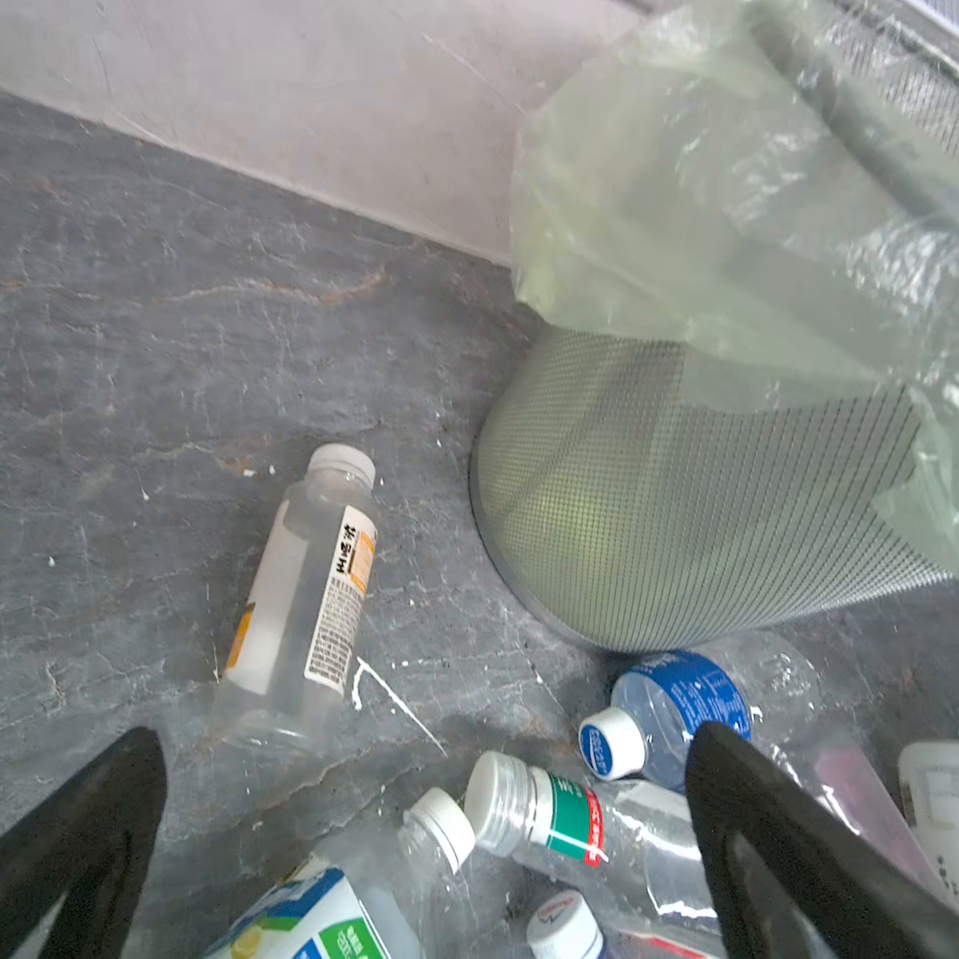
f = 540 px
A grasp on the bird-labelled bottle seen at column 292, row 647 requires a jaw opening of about 5 cm.
